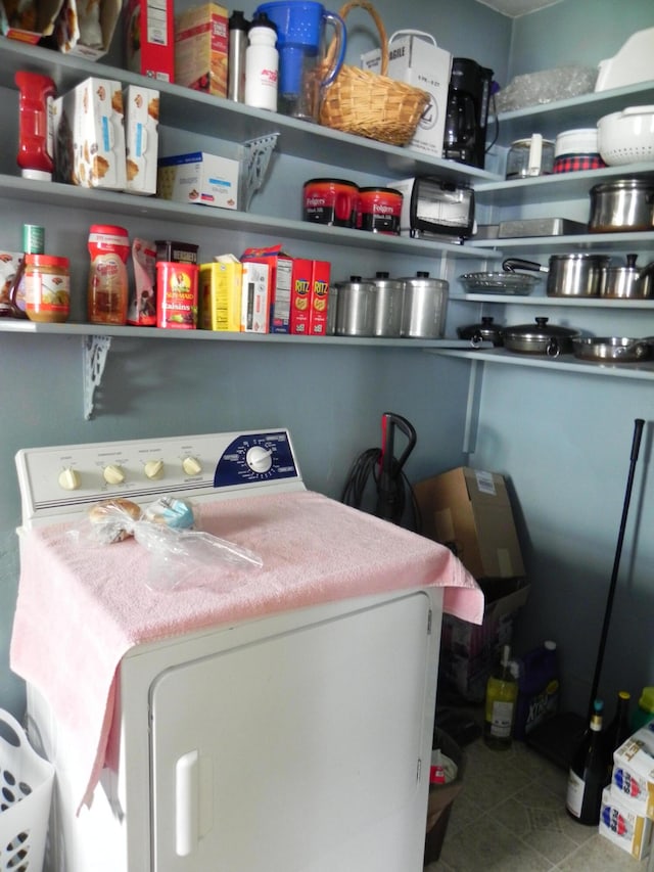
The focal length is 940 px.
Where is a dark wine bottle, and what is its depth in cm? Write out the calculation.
Location: (589, 772)
Opposite edges: (581, 823), (599, 699)
Span in pixels = √((599 − 581)² + (823 − 699)²) = 125 px
Real span ≈ 32.5 cm
Depth = focal length × real span ÷ span in pixels = 940 × 32.5 ÷ 125 = 244.4 cm
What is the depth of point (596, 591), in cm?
280.9
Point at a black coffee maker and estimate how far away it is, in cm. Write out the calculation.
Location: (467, 112)
Opposite edges: (464, 163), (469, 59)
Span in pixels = √((469 − 464)² + (163 − 59)²) = 104 px
Real span ≈ 29.0 cm
Depth = focal length × real span ÷ span in pixels = 940 × 29.0 ÷ 104 = 262.1 cm
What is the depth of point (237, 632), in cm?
176.9
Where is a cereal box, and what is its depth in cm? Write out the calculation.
Location: (90, 135)
Opposite edges: (90, 78), (91, 187)
Span in pixels = √((91 − 90)² + (187 − 78)²) = 109 px
Real span ≈ 22.8 cm
Depth = focal length × real span ÷ span in pixels = 940 × 22.8 ÷ 109 = 196.6 cm
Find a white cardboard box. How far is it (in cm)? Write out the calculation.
Location: (421, 75)
Opposite edges: (402, 31), (441, 155)
Span in pixels = √((441 − 402)² + (155 − 31)²) = 130 px
Real span ≈ 35.2 cm
Depth = focal length × real span ÷ span in pixels = 940 × 35.2 ÷ 130 = 254.5 cm
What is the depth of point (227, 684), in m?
1.765
